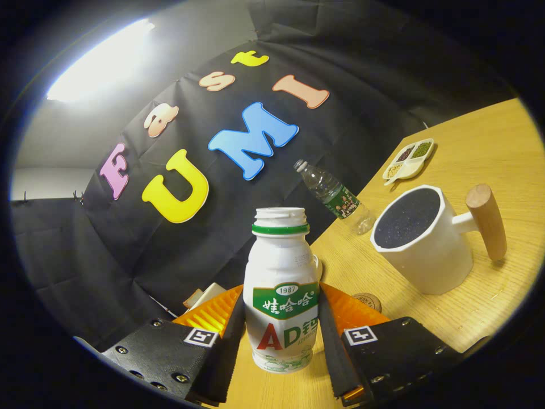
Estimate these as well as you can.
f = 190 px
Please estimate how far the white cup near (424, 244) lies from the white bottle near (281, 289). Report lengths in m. The white bottle near (281, 289) lies at a distance from the white cup near (424, 244) of about 0.101 meters.
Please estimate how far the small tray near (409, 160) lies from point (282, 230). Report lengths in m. Point (282, 230) lies at a distance from the small tray near (409, 160) of about 0.497 meters.
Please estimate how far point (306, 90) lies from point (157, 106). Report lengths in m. Point (157, 106) lies at a distance from point (306, 90) of about 0.948 meters.
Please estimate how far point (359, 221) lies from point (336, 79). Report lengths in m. Point (336, 79) lies at a distance from point (359, 221) of about 0.981 meters.
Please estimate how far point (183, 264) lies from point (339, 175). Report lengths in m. Point (339, 175) lies at a distance from point (183, 264) of about 0.883 meters.
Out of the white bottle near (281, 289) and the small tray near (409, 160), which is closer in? In the comparison between the white bottle near (281, 289) and the small tray near (409, 160), the closer to the camera is the white bottle.
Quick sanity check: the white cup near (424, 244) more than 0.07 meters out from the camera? yes
